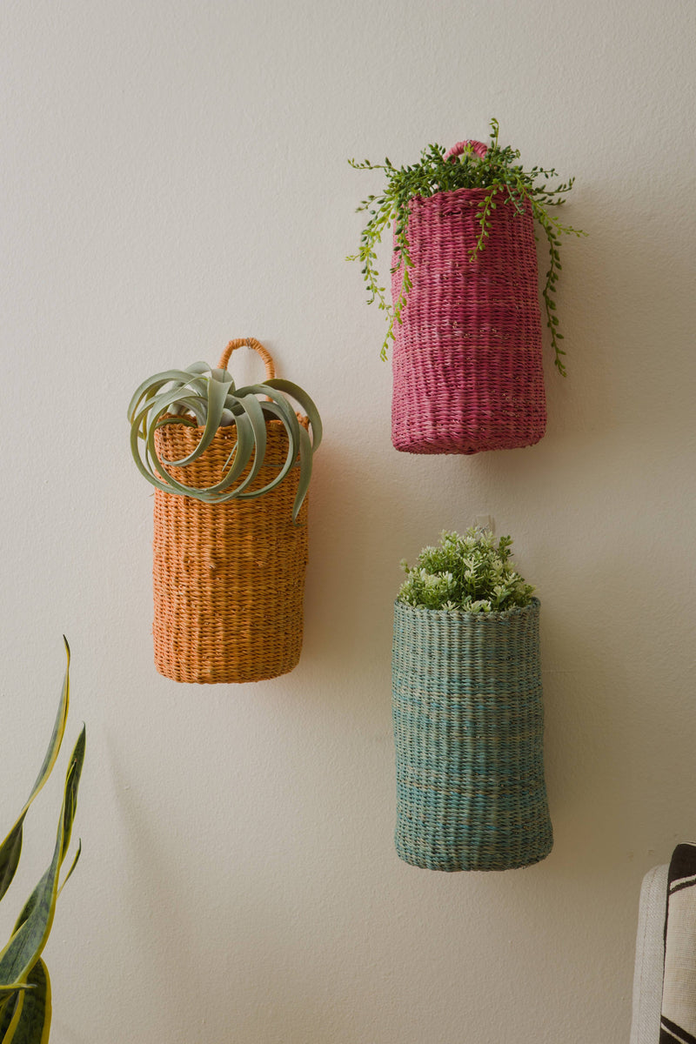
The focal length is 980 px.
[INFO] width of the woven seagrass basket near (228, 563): 151 mm.
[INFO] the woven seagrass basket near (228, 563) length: 343 mm.
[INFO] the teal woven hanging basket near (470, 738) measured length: 246 mm.
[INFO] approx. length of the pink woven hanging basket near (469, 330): 300 mm.
